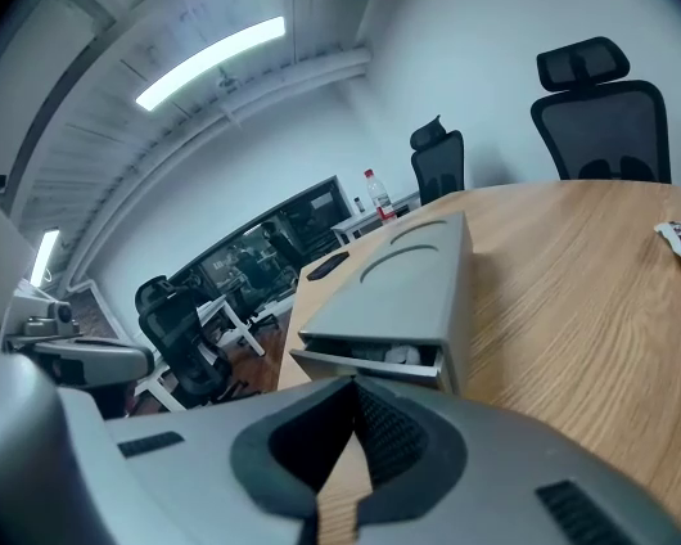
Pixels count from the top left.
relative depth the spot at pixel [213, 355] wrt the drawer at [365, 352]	101.2 cm
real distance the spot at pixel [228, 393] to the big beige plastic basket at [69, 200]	no big beige plastic basket in view
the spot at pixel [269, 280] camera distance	288.3 cm
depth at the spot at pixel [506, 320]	13.4 cm
